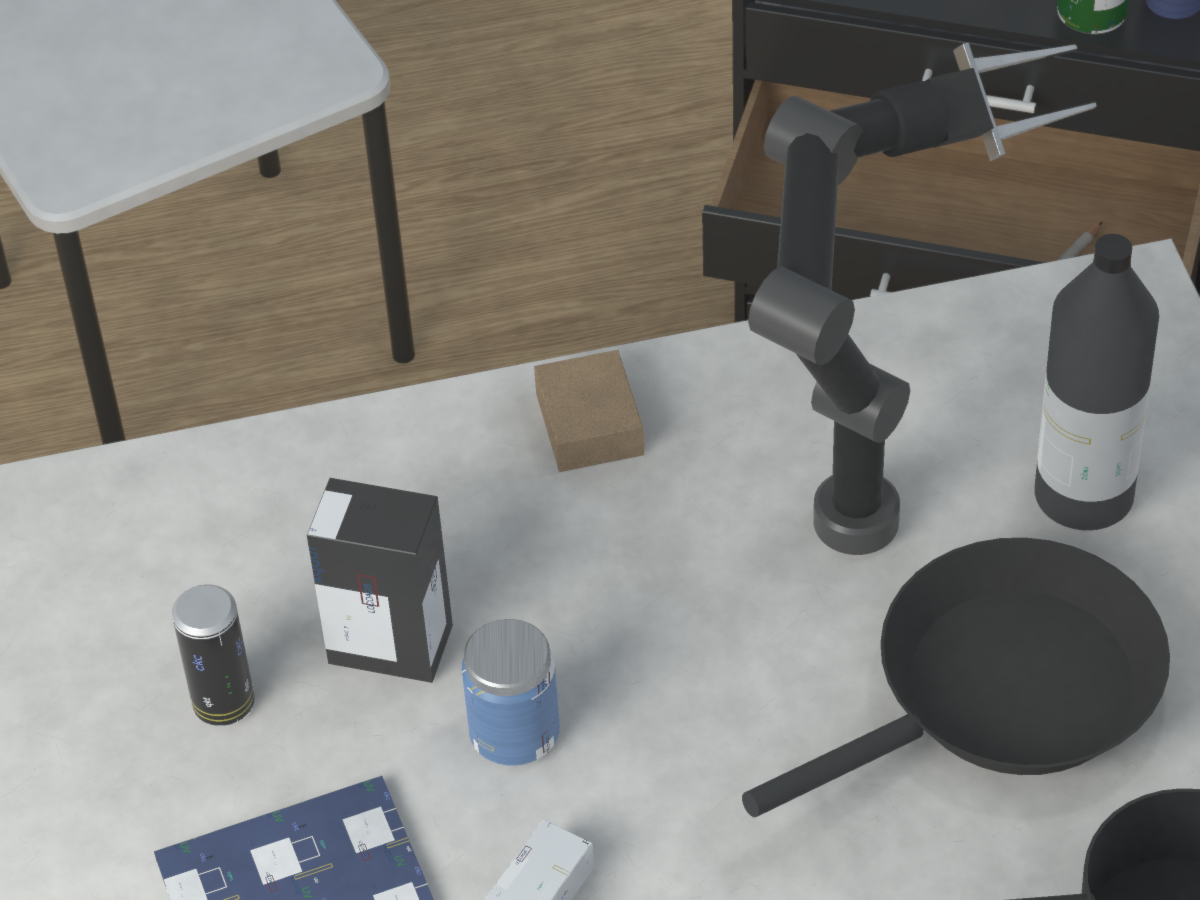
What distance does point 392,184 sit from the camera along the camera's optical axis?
147.89 inches

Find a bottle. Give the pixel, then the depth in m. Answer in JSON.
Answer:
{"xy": [1096, 391], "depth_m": 2.693}

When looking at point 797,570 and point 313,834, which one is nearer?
point 313,834

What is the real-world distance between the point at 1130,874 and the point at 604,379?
2.183ft

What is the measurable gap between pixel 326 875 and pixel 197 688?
0.654 feet

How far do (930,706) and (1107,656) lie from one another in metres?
0.160

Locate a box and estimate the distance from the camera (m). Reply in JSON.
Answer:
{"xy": [381, 579], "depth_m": 2.654}

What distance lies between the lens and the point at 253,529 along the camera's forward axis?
9.407 feet

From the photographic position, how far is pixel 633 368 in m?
2.975

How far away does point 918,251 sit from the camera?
11.270ft

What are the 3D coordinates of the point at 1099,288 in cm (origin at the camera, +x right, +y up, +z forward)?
(40.7, 13.2, 263.8)

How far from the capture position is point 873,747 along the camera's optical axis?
2.628m

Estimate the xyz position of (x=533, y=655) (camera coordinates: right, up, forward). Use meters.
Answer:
(-0.054, -0.167, 2.625)

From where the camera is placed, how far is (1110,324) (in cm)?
264.6

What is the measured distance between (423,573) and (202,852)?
0.949 ft

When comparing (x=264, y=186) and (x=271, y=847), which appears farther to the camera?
(x=264, y=186)

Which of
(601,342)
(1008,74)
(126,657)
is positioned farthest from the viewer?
(601,342)

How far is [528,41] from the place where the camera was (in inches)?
171.40

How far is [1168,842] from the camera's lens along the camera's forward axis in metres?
2.587
